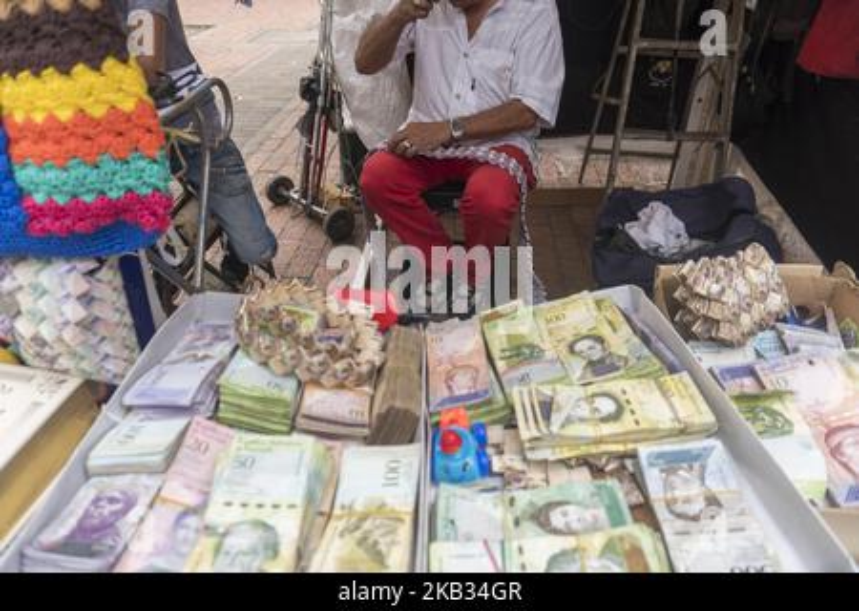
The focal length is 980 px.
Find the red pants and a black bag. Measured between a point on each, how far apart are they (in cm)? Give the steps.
Red pants: pixel (426, 174), depth: about 287.2 cm
Black bag: pixel (699, 218), depth: about 307.8 cm
Difference across the image: about 86.0 cm
Depth difference = 307.8 - 287.2 = 20.6 cm
Distance = sqrt(difference across the image^2 + depth difference^2) = sqrt(86.0^2 + 20.6^2) = 88.4 cm
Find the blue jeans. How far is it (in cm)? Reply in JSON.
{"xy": [233, 201], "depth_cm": 288.0}
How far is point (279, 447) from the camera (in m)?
1.84
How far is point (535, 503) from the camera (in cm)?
179.5
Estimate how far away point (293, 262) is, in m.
3.69
